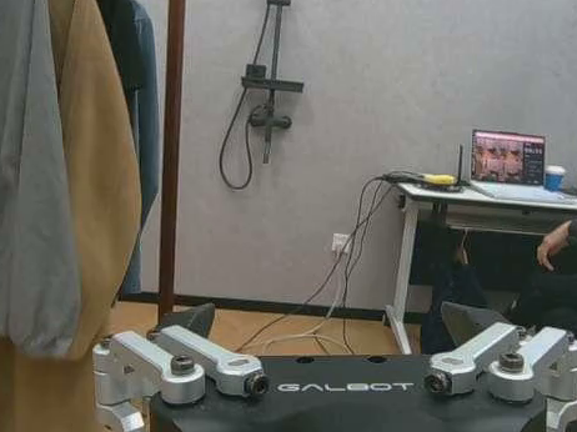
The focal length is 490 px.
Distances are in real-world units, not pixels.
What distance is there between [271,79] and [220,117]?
315mm

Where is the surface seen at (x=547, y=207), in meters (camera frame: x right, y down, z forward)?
(0.978, -0.030, 1.822)

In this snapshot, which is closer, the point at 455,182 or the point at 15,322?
the point at 15,322

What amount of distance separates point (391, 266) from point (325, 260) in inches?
12.79

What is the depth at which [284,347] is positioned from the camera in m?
2.114

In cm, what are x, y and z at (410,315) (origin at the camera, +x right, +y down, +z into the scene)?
(59.7, 48.5, 240.8)

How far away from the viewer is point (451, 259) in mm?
1910

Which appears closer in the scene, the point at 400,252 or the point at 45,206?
the point at 45,206

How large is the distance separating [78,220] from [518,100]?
2087 millimetres

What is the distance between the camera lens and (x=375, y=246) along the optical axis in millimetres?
2387

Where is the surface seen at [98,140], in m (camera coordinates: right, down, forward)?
(-0.311, -0.124, 0.814)

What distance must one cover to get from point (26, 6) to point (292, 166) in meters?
1.656

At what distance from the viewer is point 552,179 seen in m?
2.142

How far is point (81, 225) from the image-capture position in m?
0.816

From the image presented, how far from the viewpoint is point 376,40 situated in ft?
7.194

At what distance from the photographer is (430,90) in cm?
223.7

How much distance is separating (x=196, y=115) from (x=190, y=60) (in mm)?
246

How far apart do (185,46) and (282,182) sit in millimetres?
756

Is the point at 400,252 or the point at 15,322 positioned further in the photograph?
the point at 400,252

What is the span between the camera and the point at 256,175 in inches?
91.54

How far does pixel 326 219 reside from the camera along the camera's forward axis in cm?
236.8
